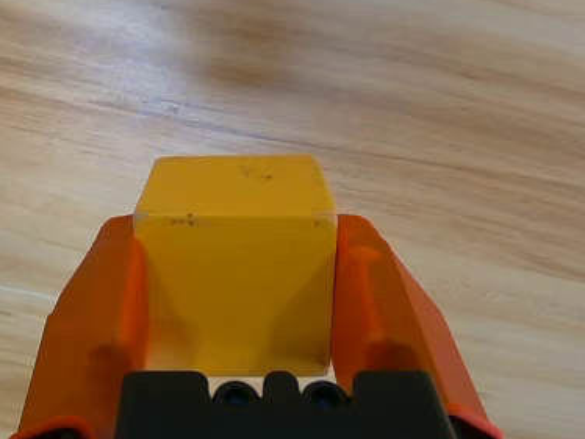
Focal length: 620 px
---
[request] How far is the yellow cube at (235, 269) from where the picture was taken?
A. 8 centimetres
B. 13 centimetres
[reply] B
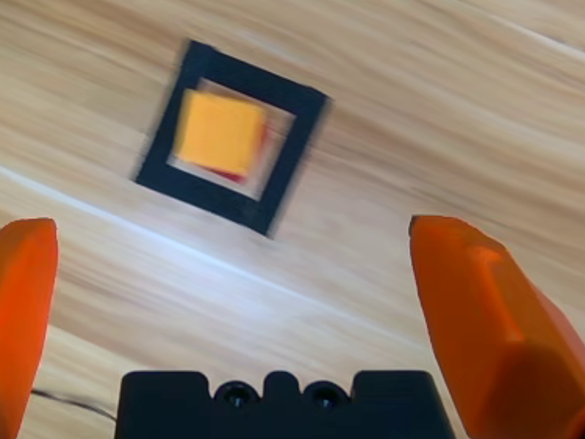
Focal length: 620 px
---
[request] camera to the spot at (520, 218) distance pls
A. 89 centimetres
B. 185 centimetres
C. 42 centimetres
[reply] C
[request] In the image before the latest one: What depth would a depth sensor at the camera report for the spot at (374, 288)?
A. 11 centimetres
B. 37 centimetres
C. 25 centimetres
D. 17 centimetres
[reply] A
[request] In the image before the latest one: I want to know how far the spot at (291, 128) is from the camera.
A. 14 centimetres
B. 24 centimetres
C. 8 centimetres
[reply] B
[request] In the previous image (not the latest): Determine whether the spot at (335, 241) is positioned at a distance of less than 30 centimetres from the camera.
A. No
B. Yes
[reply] B
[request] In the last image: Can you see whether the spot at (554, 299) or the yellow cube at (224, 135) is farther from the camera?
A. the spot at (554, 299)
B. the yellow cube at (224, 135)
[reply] A
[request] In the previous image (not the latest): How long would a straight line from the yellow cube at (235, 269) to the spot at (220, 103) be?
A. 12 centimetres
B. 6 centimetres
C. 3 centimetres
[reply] A
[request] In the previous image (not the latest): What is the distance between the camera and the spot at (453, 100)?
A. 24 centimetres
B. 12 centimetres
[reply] A
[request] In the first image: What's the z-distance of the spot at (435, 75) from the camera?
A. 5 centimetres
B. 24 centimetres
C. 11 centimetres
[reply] B
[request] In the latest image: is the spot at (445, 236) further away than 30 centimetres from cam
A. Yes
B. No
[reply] B
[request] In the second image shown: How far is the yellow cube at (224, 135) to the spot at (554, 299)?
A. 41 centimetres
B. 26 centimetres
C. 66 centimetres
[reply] B
